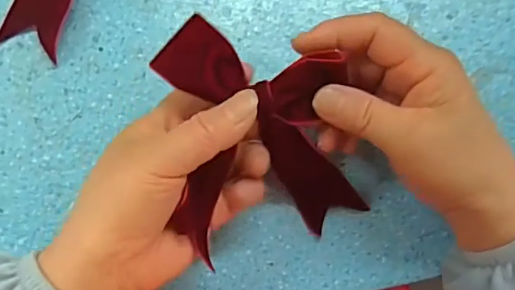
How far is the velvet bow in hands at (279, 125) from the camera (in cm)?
29.3
